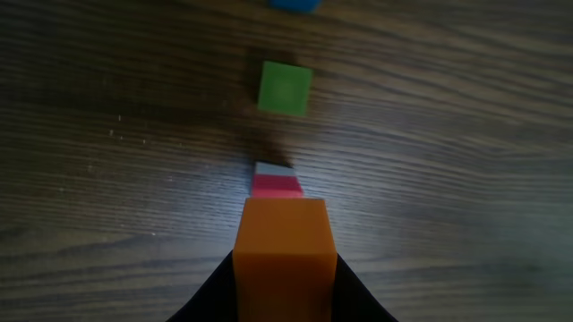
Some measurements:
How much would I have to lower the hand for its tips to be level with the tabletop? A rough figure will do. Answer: The tool tip's height over the tabletop is 10 centimeters.
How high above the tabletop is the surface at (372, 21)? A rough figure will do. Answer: Relative to the tabletop, the height of the surface at (372, 21) is 0 centimeters.
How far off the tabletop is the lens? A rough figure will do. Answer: The camera is 19 centimeters above the tabletop.
